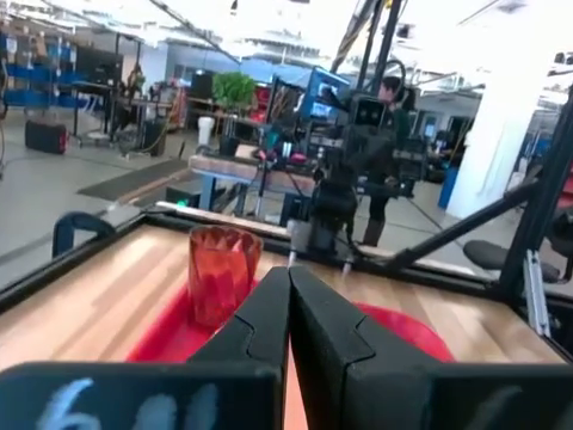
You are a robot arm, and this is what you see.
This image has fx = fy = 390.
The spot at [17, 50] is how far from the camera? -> Roughly 448 centimeters.
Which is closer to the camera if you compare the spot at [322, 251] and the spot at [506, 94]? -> The spot at [322, 251], it seems.
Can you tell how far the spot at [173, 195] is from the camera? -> It's about 268 centimeters away.
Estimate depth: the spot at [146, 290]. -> About 53 centimeters from the camera.
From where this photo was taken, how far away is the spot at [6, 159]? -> 423 centimeters.
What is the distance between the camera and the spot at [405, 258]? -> Maybe 77 centimeters.
